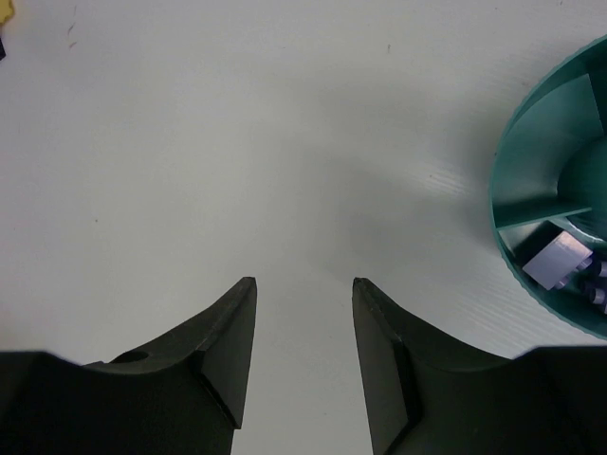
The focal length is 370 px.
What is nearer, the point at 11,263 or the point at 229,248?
the point at 229,248

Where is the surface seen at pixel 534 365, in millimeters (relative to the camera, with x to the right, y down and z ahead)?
(23, 14, 37)

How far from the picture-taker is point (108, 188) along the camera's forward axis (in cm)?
42.3

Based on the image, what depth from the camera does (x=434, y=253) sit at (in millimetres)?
291

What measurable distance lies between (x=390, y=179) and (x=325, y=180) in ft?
0.18

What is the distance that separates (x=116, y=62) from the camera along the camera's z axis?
397 millimetres

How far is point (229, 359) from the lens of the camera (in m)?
0.10

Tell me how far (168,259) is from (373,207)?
0.23 m

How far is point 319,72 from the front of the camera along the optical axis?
31.1 cm

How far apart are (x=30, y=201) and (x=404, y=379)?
1.851ft

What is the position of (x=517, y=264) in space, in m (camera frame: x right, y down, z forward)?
(0.126, 0.020, 0.226)

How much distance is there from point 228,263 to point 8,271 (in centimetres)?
37.7

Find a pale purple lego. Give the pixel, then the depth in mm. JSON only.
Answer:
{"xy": [558, 261], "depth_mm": 210}

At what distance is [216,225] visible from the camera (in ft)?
1.21

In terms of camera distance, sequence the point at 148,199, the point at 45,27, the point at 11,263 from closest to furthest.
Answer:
the point at 148,199 → the point at 45,27 → the point at 11,263

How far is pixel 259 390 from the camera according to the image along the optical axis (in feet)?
1.22

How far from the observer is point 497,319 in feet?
0.92

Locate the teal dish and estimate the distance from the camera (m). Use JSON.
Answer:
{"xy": [531, 123], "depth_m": 0.235}

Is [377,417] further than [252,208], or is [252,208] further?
[252,208]
